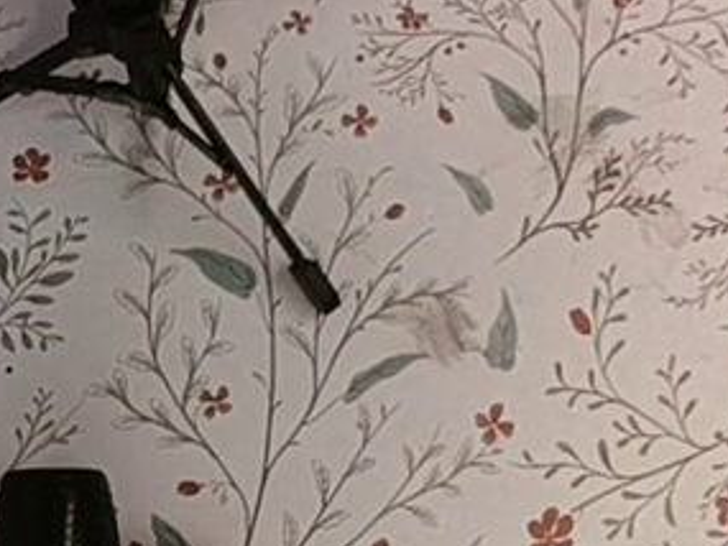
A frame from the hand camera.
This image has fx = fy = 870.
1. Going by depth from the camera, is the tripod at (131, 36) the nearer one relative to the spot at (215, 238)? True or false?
true
